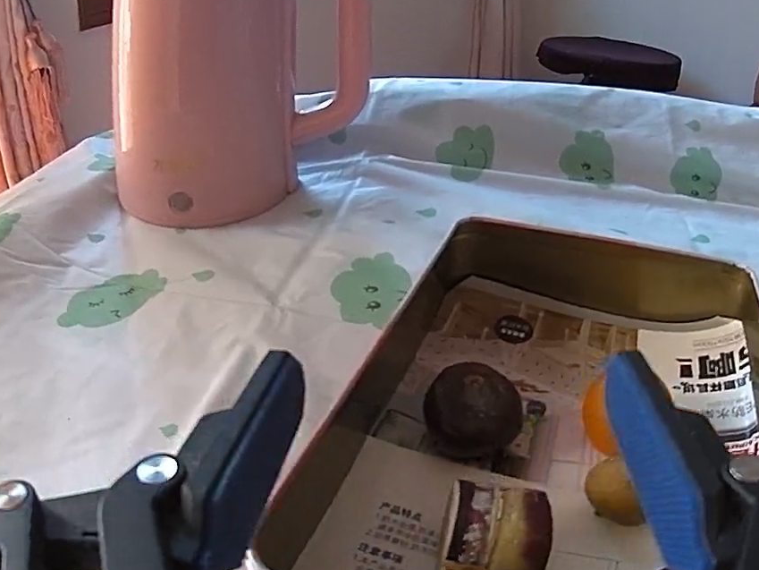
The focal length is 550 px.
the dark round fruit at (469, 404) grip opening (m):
0.036
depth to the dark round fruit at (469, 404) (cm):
19.0
